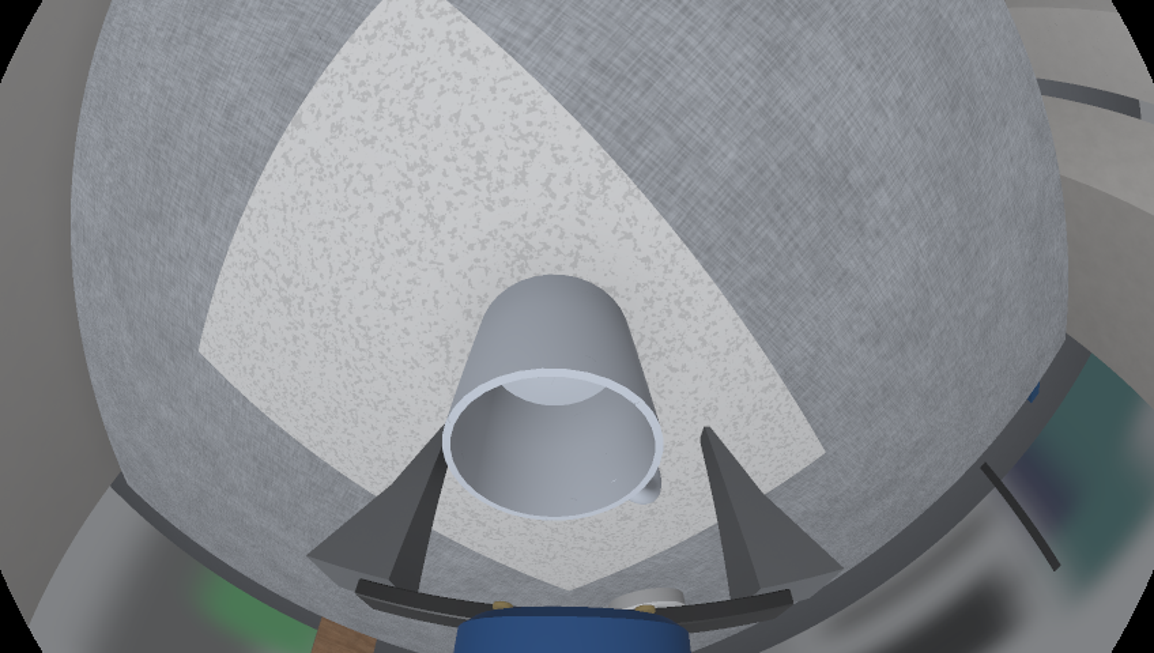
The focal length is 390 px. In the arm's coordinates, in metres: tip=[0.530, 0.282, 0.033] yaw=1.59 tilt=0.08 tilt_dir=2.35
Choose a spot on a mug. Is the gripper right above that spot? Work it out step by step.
Mug: pixel (554, 421)
Where the gripper would land: (574, 364)
Error right in the picture ≈ -0.011 m
Error up in the picture ≈ -0.028 m
Picture right, in the arm's axes = (cos(yaw), sin(yaw)) = (cos(1.59), sin(1.59)) = (-0.019, 1.000)
Picture up, in the arm's axes = (-sin(yaw), cos(yaw)) = (-1.000, -0.019)
Move = error right × picture right + error up × picture up = -0.011 × (-0.019, 1.000) + (-0.028) × (-1.000, -0.019) = (0.028, -0.010) m
New position = tip + move = (0.530, 0.282) + (0.028, -0.010) = (0.558, 0.272) m
Distance to move = √(0.028² + (-0.010)²) = 0.030 m
Lined up (within 0.02 m)? 0.030 ≥ 0.02, so no
